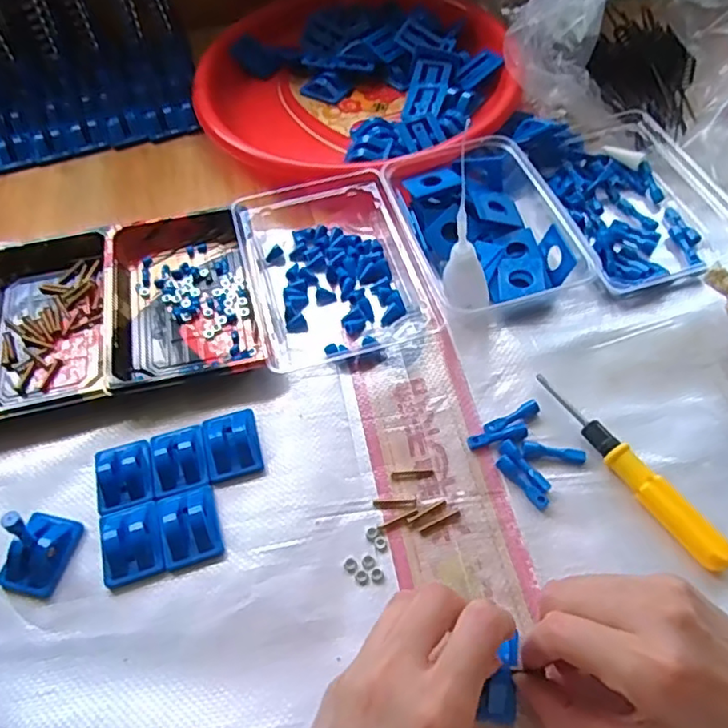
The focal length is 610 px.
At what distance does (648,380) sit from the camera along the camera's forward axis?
402 mm

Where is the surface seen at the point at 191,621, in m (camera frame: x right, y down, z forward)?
(-0.095, 0.142, 0.334)

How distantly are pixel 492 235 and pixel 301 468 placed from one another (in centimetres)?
23.4

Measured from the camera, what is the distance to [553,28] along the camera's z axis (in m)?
0.531

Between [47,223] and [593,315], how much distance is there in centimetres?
46.7

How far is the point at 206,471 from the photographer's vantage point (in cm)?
37.9

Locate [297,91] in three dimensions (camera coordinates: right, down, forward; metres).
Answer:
(-0.067, -0.273, 0.610)

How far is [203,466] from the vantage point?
0.378 meters

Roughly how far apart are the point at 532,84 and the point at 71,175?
17.18 inches

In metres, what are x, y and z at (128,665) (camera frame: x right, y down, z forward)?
(-0.126, 0.161, 0.324)

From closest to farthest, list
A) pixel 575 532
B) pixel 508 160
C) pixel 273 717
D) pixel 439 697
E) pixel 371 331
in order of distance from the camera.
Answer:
pixel 439 697 → pixel 273 717 → pixel 575 532 → pixel 371 331 → pixel 508 160

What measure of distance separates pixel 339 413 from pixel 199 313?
13.9 centimetres

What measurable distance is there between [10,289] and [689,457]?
502mm

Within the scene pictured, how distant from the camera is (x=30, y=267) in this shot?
0.505 metres

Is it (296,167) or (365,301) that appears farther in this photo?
(296,167)

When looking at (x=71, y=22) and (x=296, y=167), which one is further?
(x=71, y=22)

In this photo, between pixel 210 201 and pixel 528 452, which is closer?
pixel 528 452

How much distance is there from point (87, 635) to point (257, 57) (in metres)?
0.549

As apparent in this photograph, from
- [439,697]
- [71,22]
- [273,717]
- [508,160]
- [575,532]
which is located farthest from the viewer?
[71,22]

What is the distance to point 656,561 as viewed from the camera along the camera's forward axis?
33.2 cm

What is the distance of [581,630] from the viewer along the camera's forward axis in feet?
0.864

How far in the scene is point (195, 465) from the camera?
0.378 metres

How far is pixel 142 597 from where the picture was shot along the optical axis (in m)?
0.346
